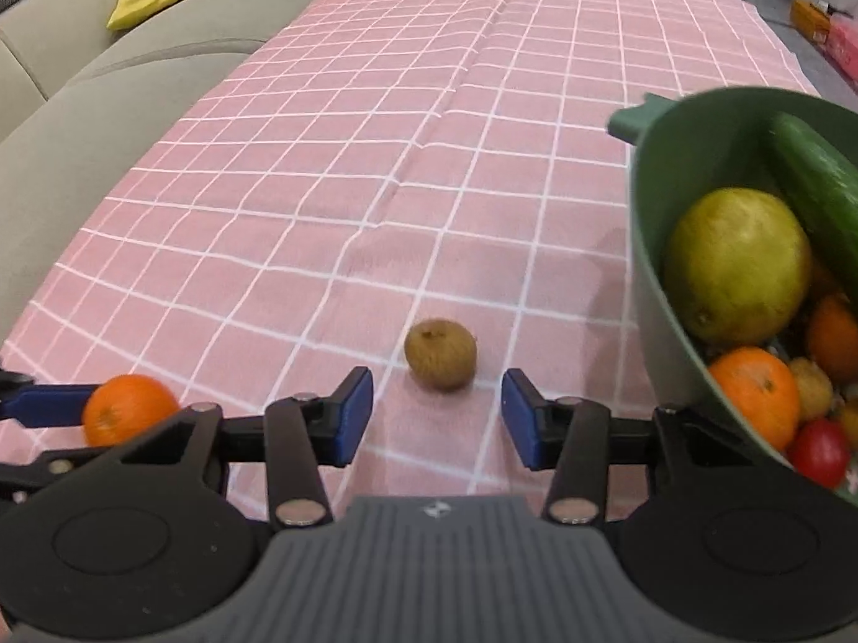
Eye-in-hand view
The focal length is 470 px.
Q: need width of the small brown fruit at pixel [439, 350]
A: about 2.7 centimetres
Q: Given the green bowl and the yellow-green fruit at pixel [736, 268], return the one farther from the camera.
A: the green bowl
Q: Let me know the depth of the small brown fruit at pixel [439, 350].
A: about 17.2 centimetres
